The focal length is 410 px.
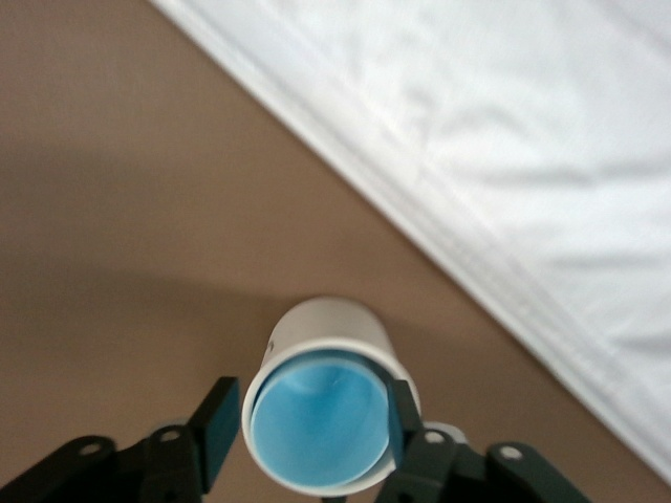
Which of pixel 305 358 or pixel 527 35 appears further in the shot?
pixel 527 35

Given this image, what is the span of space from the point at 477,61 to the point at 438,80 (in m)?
0.027

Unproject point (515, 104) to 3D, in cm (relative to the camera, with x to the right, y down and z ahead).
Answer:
(11.6, -10.0, 26.5)

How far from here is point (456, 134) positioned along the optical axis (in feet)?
0.876

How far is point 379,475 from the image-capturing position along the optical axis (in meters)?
0.225

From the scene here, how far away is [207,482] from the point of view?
0.403 feet

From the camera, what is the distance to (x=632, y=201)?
0.925ft

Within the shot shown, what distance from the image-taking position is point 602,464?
1.077 feet

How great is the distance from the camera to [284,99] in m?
0.256

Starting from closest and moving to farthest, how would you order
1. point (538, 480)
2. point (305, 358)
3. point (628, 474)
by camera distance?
1. point (538, 480)
2. point (305, 358)
3. point (628, 474)

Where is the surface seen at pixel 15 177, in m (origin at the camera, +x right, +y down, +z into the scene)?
(-0.212, -0.051, 0.264)

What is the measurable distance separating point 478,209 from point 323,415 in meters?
0.174

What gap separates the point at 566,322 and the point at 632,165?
0.388 ft

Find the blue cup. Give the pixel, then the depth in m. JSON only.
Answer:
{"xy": [315, 425], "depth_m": 0.259}

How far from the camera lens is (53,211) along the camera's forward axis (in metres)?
0.269

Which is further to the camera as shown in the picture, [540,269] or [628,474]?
[628,474]

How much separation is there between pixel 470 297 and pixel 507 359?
0.196ft

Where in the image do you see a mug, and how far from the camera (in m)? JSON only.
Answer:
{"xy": [326, 322], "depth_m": 0.240}

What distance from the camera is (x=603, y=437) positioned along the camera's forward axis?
1.059ft
